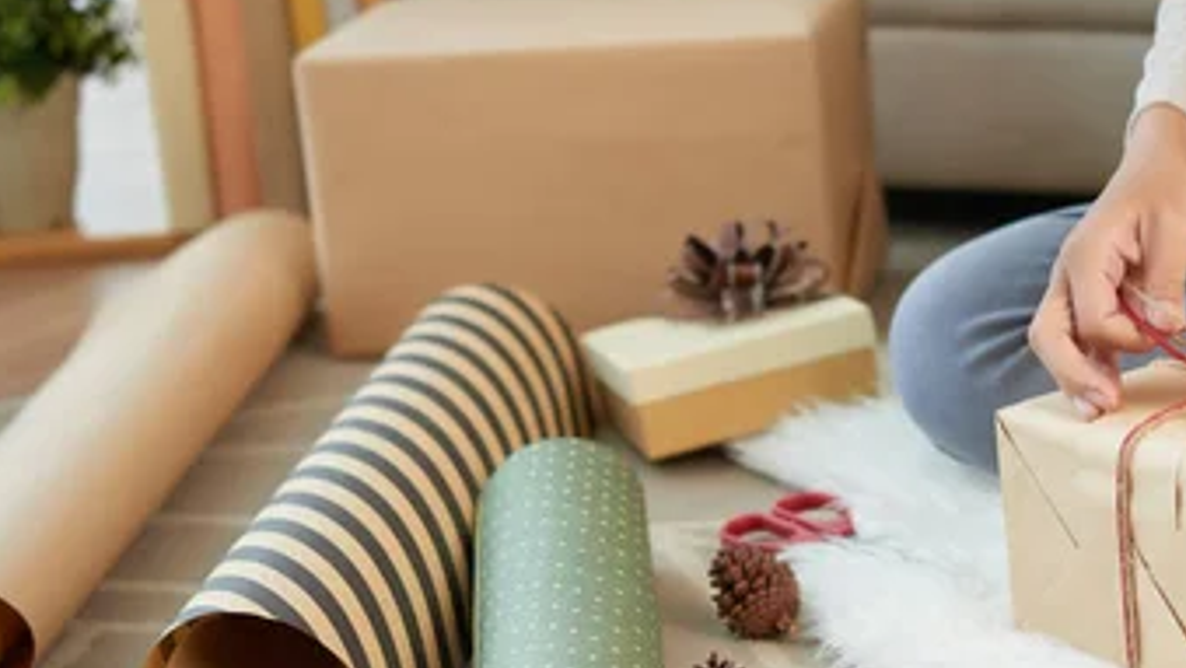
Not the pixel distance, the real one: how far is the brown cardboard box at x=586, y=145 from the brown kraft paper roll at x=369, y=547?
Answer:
0.75 m
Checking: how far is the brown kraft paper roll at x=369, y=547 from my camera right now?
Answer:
1.96 m
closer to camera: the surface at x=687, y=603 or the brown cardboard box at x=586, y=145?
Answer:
the surface at x=687, y=603
